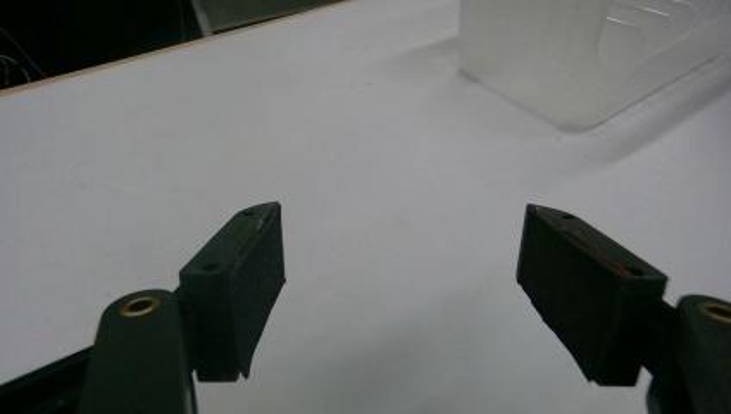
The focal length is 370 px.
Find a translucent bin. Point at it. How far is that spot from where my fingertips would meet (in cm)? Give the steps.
Where the fingertips would meet: pixel (398, 227), depth: about 11.2 cm
Translucent bin: pixel (574, 56), depth: about 22.1 cm
Ahead = object depth - fingertip depth = 22.1 - 11.2 = 10.9 cm
Right of the fingertips: about 11.5 cm
Down from the fingertips: about -9.7 cm
Total distance = sqrt(ahead^2 + right^2 + down^2) = sqrt(10.9^2 + 11.5^2 + (-9.7)^2) = 18.6 cm
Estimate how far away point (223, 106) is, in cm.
29.8
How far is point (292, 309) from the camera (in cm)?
17.3
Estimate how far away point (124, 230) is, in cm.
21.1
